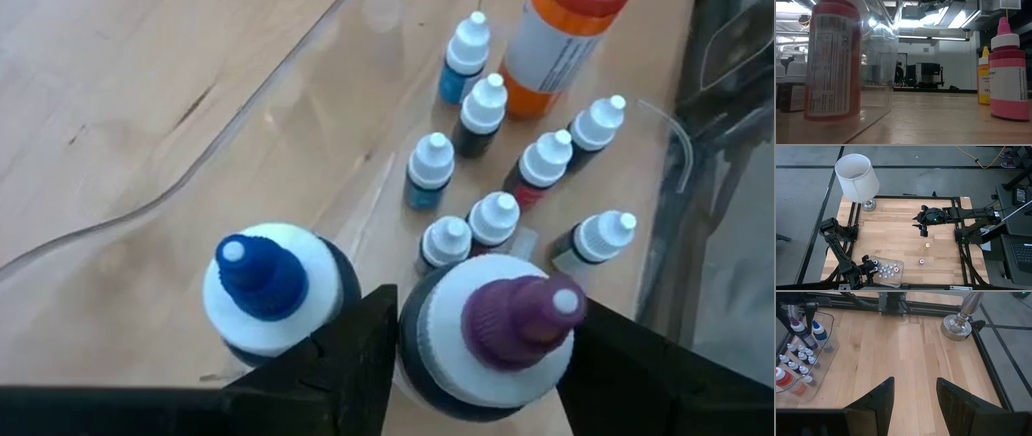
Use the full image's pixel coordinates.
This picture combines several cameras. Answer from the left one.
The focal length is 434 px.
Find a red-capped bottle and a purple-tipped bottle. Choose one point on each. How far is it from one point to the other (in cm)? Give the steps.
Red-capped bottle: at (560, 38), depth ≈ 17.1 cm
Purple-tipped bottle: at (500, 332), depth ≈ 6.7 cm
Gap in the image plane ≈ 10.2 cm
Depth gap = 17.1 − 6.7 = 10.4 cm
Total distance = √(gap in the image plane² + depth gap²) = √(10.2² + 10.4²) = 14.6 cm
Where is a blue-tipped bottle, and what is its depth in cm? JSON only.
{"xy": [259, 284], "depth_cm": 7.7}
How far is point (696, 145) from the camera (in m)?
0.23
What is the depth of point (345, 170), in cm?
20.3
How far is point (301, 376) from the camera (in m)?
0.06
